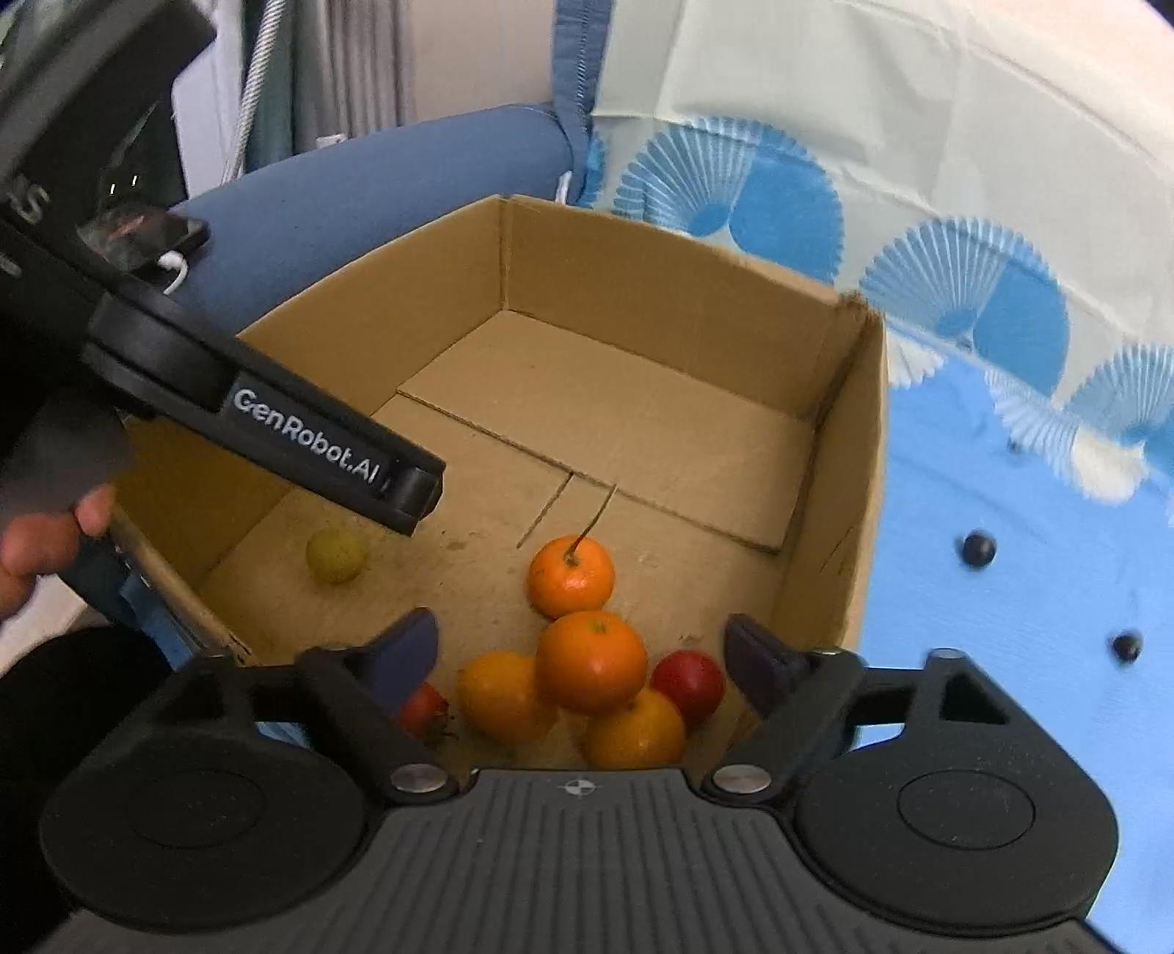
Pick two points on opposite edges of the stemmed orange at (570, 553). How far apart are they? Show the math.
Physical span ≈ 3.1 cm
Edges: (537, 553), (607, 553)
Span in the image = 607 − 537 = 70 px
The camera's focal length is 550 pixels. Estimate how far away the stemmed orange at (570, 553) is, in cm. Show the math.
Depth = focal length × physical span ÷ span in the image = 550 × 3.1 ÷ 70 = 24.4 cm
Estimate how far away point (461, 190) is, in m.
0.424
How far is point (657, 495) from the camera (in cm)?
31.0
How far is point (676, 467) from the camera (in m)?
0.327
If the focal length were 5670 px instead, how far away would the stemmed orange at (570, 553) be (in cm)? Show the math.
Depth = focal length × physical span ÷ span in the image = 5670 × 3.1 ÷ 70 = 251.1 cm
